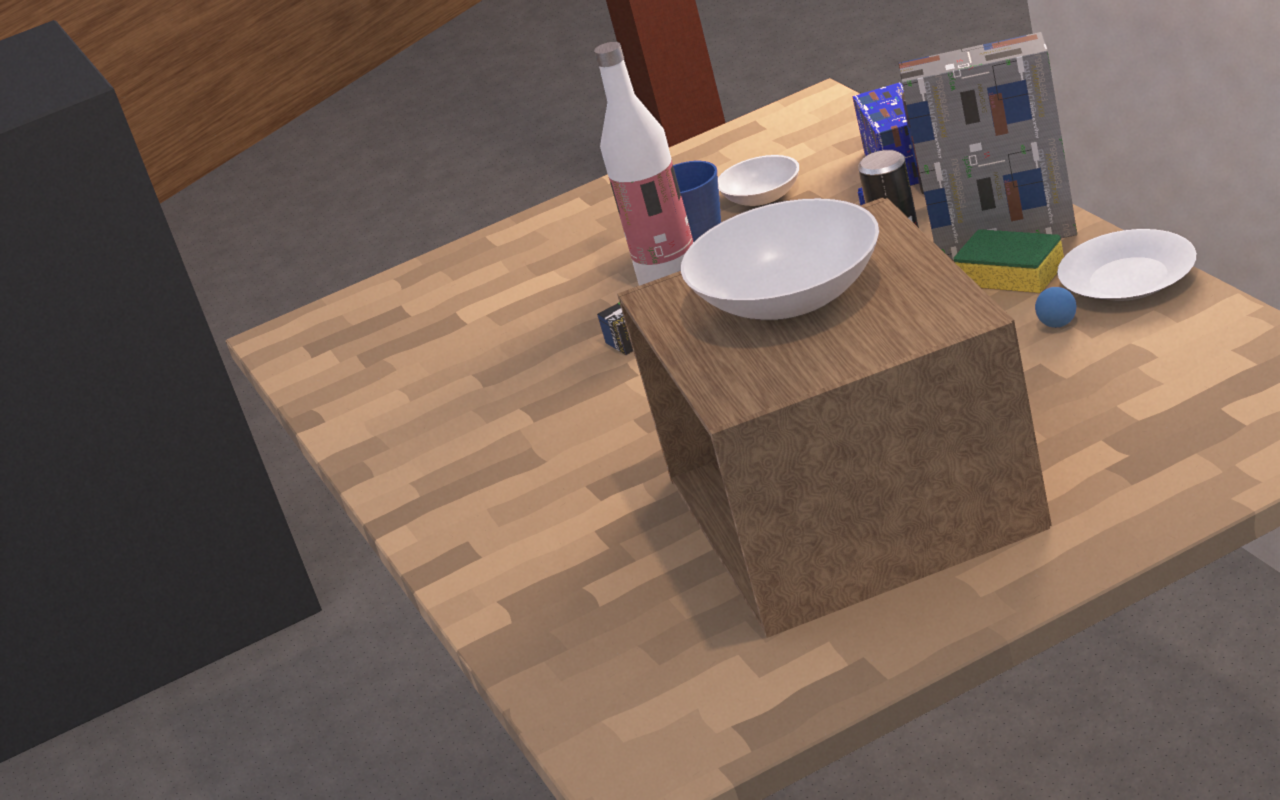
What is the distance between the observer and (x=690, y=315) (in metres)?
2.05

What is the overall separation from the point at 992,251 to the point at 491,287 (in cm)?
65.0

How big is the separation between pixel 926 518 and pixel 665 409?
336 millimetres

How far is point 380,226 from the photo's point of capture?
4933mm

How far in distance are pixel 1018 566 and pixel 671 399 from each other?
1.328 feet

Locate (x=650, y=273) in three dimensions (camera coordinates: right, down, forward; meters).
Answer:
(0.012, -0.149, 2.577)

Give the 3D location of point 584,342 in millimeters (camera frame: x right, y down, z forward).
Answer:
(-64, -66, 2533)

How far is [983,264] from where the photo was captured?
2.39 m

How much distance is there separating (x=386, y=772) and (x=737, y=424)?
61.19 inches

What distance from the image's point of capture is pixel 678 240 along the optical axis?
8.399 ft

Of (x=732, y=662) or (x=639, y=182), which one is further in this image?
(x=639, y=182)

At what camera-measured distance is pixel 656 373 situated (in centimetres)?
217.0

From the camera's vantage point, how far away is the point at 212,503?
3499 millimetres

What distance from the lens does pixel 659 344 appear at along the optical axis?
6.632ft

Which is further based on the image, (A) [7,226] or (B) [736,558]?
(A) [7,226]

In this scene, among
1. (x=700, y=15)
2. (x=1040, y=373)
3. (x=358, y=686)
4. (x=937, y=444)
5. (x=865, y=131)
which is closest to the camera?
(x=937, y=444)

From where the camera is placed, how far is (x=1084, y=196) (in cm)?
319.5
